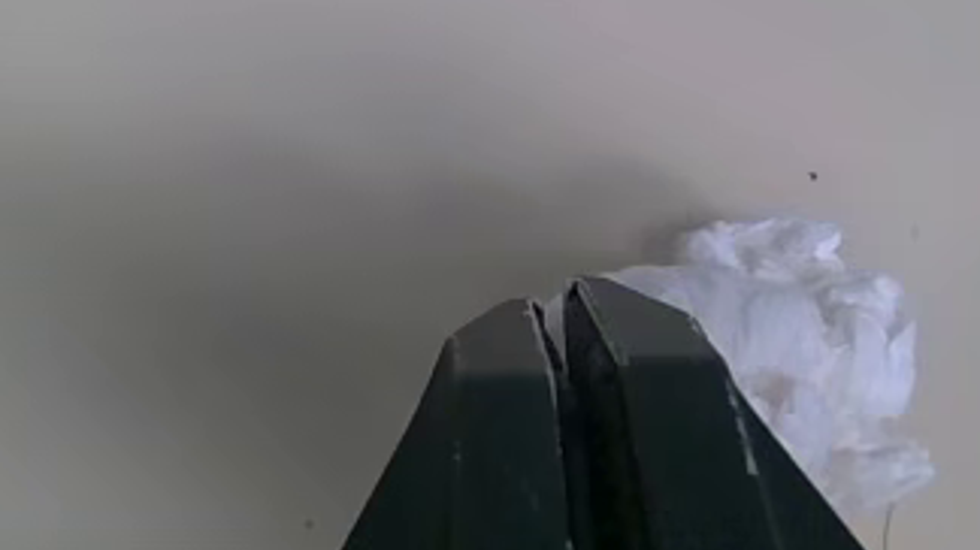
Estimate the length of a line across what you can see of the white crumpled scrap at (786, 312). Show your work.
Actual size ≈ 3.4 cm
Endpoints: (702, 225), (937, 468)
Apparent size = √((937 − 702)² + (468 − 225)²) = 338 px
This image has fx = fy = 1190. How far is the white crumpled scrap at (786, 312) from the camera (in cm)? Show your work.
Distance = focal length × actual size ÷ apparent size = 1190 × 3.4 ÷ 338 = 12.0 cm
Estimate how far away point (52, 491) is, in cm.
10.1
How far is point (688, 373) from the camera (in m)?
0.07
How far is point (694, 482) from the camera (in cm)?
6.7
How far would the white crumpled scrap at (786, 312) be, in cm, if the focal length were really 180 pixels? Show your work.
Distance = focal length × actual size ÷ apparent size = 180 × 3.4 ÷ 338 = 1.8 cm
